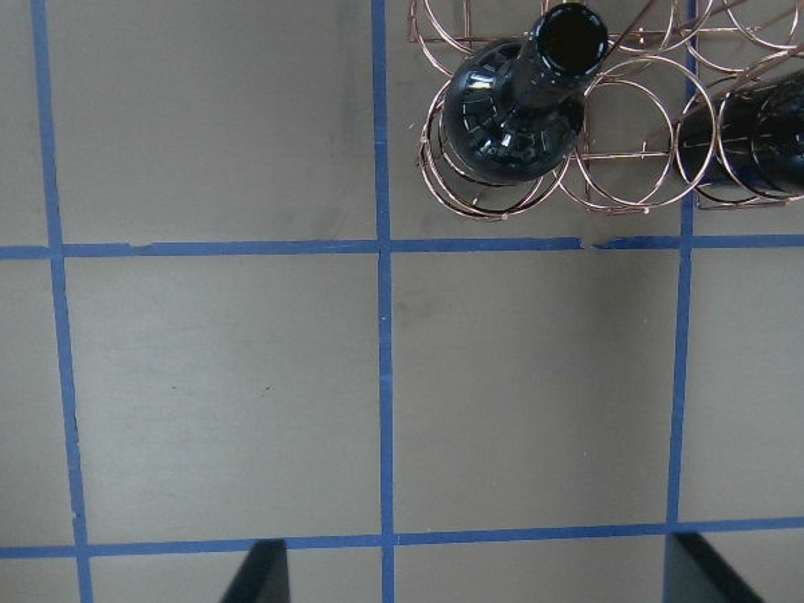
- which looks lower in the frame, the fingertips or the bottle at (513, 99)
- the fingertips
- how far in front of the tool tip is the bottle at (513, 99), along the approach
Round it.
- 12 cm
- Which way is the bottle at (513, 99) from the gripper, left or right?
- right
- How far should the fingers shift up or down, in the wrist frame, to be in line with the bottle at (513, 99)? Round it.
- up: 14 cm
